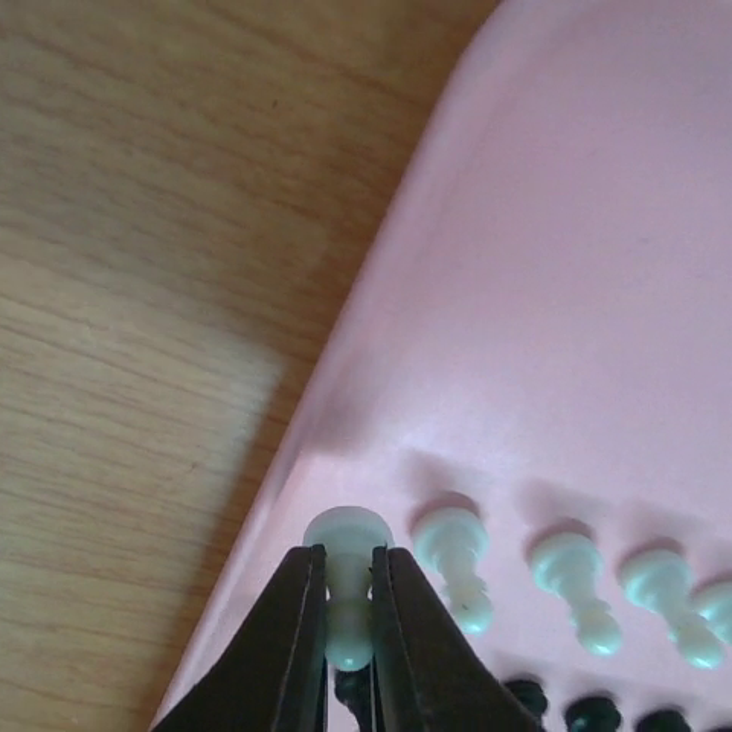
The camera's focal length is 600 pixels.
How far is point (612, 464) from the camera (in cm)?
12.3
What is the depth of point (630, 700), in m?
0.17
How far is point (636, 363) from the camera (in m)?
0.11
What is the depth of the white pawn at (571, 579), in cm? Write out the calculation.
Physical size ≈ 2.5 cm
Opposite edges: (556, 534), (596, 654)
Size in the image = √((596 − 556)² + (654 − 534)²) = 126 px
Depth = focal length × physical size / size in the image = 600 × 2.5 / 126 = 11.9 cm
